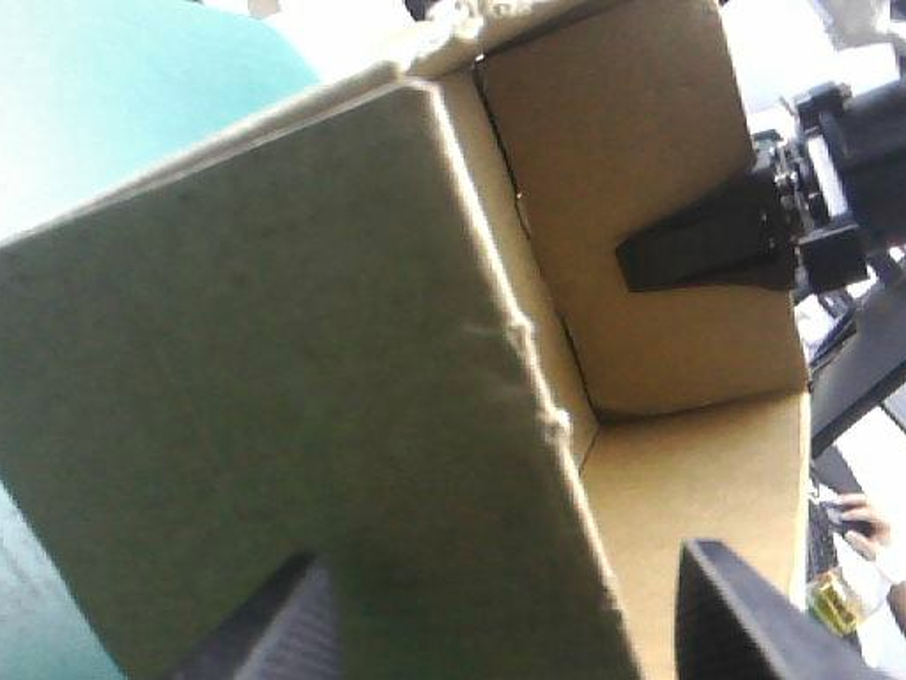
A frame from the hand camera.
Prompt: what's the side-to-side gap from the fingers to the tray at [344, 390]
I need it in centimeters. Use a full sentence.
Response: The side-to-side move that centers the gripper on the tray at [344, 390] is 2.2 cm to the left.

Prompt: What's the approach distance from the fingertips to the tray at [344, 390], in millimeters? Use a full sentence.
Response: For the fingertips to be even with the tray at [344, 390], the arm must advance 7 mm.

